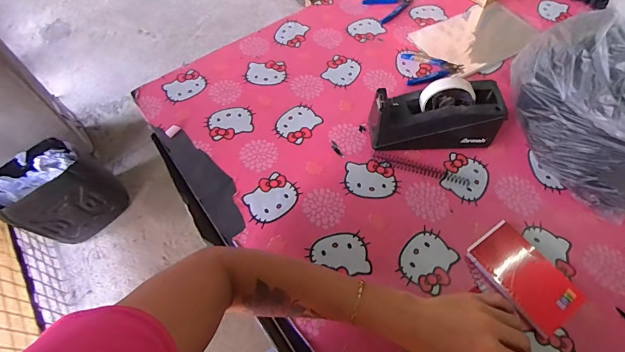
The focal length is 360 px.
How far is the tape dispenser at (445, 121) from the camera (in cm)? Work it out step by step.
Edge pixels: (367, 123), (508, 112)
Physical size ≈ 23.1 cm
Apparent size = √((508 - 367)² + (123 - 112)²) = 141 px
Depth = focal length · physical size / apparent size = 360 · 23.1 / 141 = 59.0 cm
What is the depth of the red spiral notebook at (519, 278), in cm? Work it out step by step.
Edge pixels: (482, 235), (568, 320)
Physical size ≈ 16.4 cm
Apparent size = √((568 - 482)² + (320 - 235)²) = 121 px
Depth = focal length · physical size / apparent size = 360 · 16.4 / 121 = 48.8 cm
